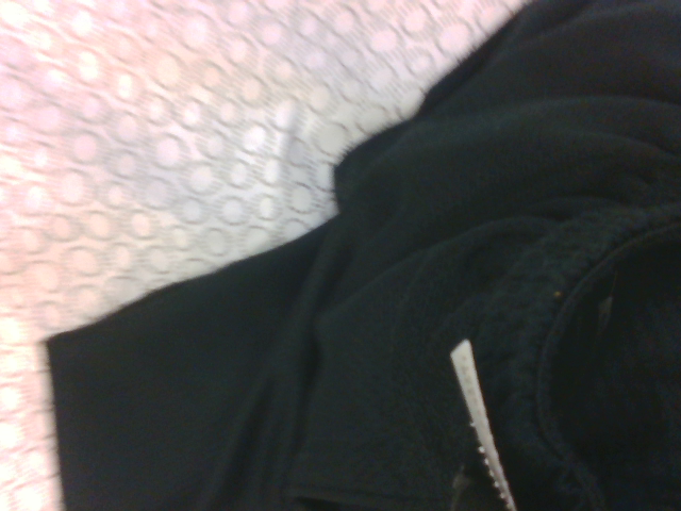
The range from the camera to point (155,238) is 0.359 m.
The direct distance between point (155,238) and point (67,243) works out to 0.049 m.
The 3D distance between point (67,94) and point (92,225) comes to 0.073 m.
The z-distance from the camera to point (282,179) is 0.352 m.
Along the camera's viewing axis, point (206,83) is 0.353 m out.
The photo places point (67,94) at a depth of 0.357 m.
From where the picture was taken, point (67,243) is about 0.361 m away.
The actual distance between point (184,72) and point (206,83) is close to 0.014 m.
